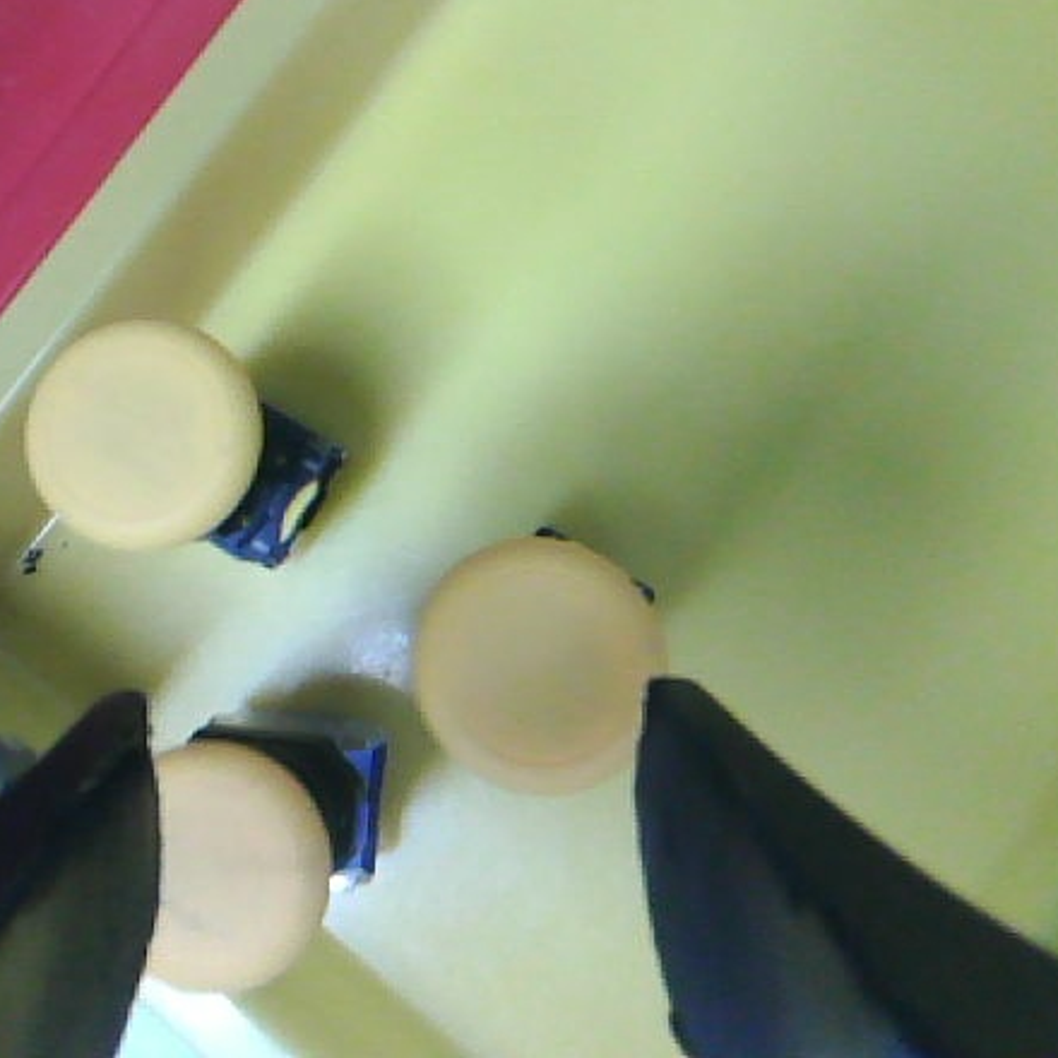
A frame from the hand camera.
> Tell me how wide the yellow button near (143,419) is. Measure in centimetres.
3.7
